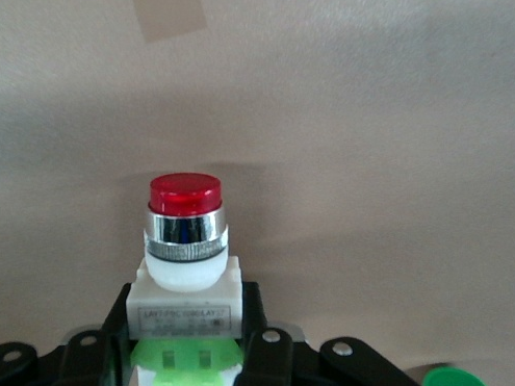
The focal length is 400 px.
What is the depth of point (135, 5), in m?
0.142
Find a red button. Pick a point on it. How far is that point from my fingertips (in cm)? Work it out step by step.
Where the fingertips would meet: at (191, 305), depth: about 16.4 cm
Red button: at (179, 195), depth: about 12.5 cm
Ahead = object depth - fingertip depth = 12.5 - 16.4 = -3.9 cm
Right of the fingertips: about -0.1 cm
Down from the fingertips: about -4.9 cm
Distance = sqrt(ahead^2 + right^2 + down^2) = sqrt((-3.9)^2 + (-0.1)^2 + (-4.9)^2) = 6.3 cm
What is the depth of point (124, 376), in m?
0.131
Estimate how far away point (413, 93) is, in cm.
14.9
